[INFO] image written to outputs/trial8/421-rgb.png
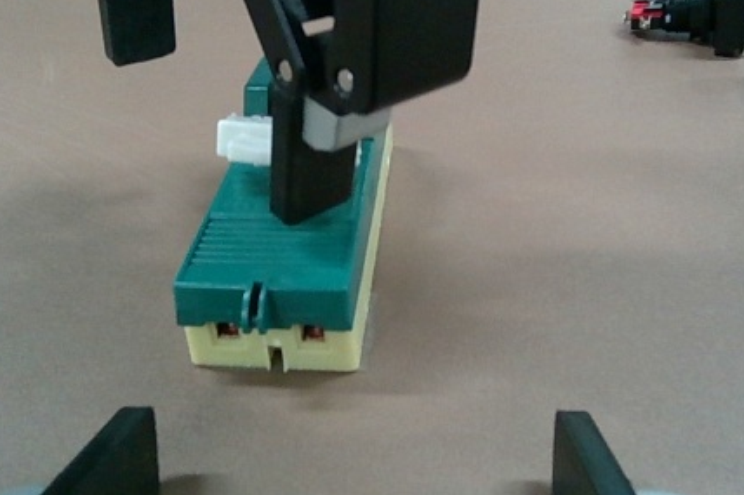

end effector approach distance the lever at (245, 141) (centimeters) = 2.2
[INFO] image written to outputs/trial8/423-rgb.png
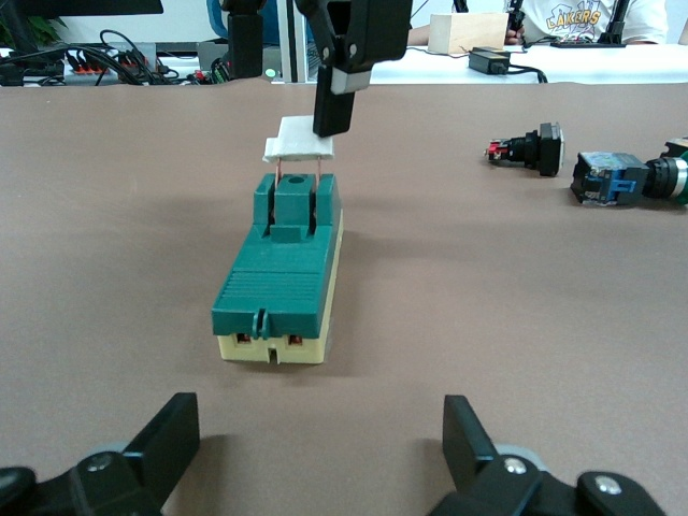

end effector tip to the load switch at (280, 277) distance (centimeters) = 6.1
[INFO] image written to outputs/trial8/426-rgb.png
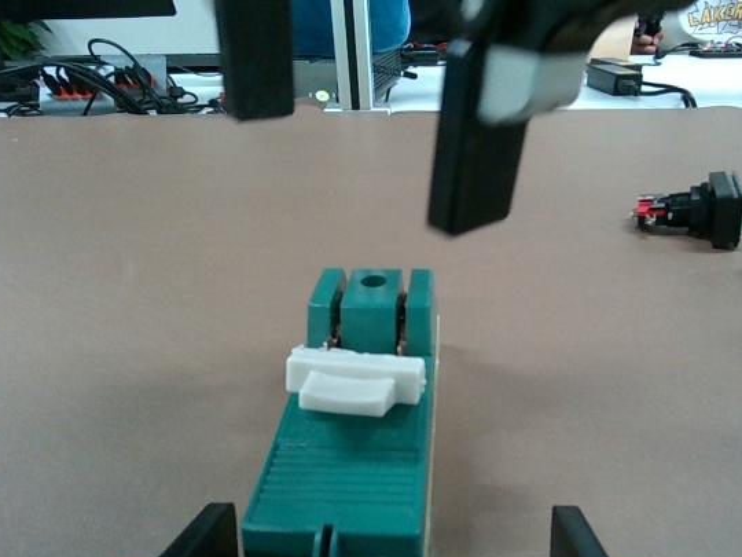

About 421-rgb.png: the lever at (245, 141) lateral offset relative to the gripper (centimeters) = left by 3.0
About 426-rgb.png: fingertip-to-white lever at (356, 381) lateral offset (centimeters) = left by 0.9
